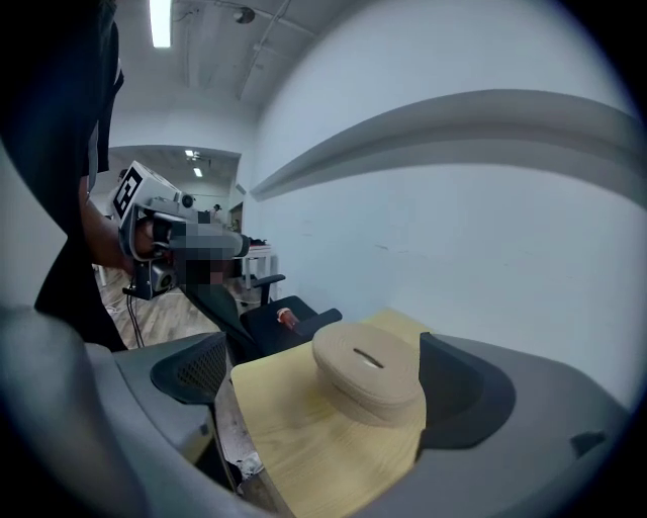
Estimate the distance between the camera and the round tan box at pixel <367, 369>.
approximately 22.4 centimetres
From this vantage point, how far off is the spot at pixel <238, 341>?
approximately 49.5 centimetres
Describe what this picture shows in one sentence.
A wide-angle view of a white-walled room shows a round tan object with a dark slot in its top on a light wooden table, with a black office chair behind it and a person in dark clothing holding a device on the left.
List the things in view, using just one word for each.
Table, chair, wall, person, lights, floor, gripper
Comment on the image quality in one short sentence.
The view is strongly distorted by a fisheye lens, with dark corners and a pixelated patch on the left.
